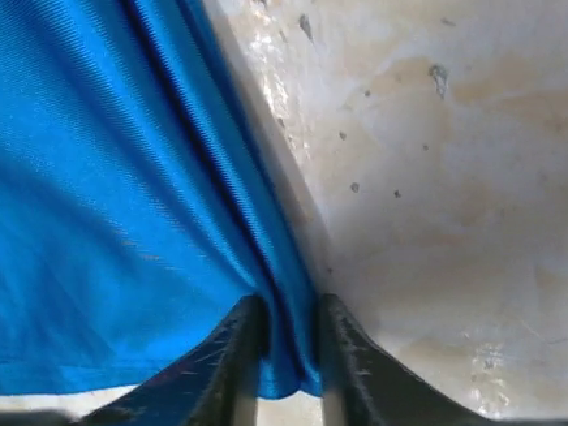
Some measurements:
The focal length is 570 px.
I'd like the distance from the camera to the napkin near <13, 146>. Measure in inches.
Roughly 6.8 inches.
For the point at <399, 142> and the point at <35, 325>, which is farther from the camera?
The point at <35, 325> sits farther back.
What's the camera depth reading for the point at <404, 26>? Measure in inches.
Roughly 4.3 inches.
